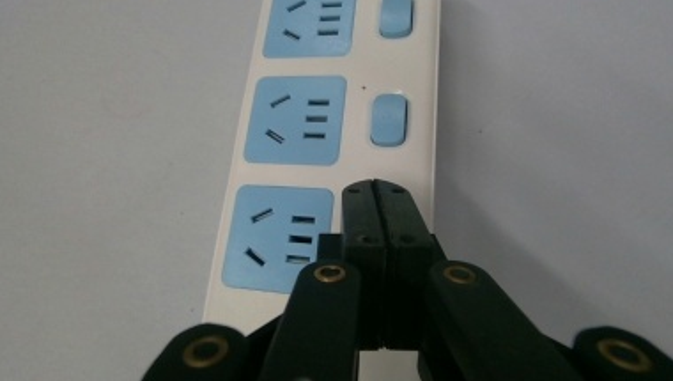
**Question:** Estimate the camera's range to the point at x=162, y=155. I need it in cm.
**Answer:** approx. 17.8 cm

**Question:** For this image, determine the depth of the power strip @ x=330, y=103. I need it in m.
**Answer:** approx. 0.134 m

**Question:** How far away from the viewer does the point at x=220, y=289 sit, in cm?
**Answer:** approx. 12.4 cm

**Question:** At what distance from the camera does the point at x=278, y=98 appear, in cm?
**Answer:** approx. 13.8 cm

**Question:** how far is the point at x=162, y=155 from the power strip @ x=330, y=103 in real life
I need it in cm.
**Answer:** approx. 9.1 cm

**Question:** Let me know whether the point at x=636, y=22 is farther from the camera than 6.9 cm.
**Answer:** yes

